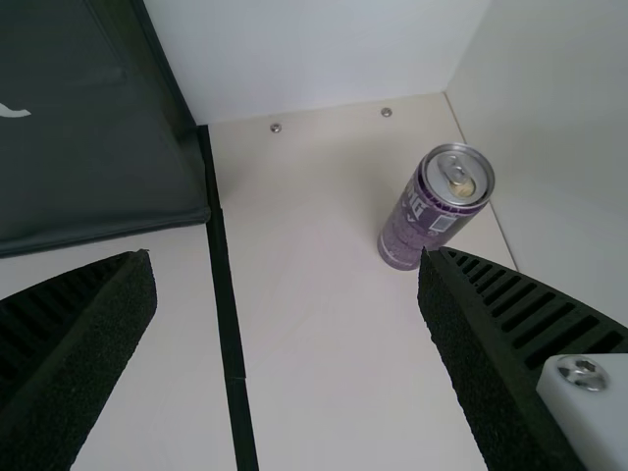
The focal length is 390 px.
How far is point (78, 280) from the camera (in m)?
0.093
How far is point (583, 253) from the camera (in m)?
0.329
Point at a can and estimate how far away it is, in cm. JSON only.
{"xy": [449, 186], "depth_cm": 27.1}
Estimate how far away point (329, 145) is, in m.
0.456
